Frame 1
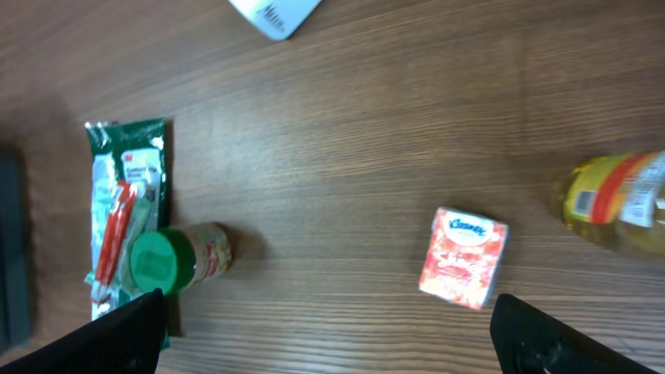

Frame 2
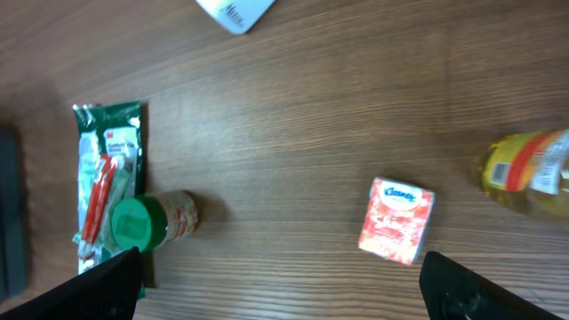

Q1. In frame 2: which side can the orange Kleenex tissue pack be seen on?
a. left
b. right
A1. b

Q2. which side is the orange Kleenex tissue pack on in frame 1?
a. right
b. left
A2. a

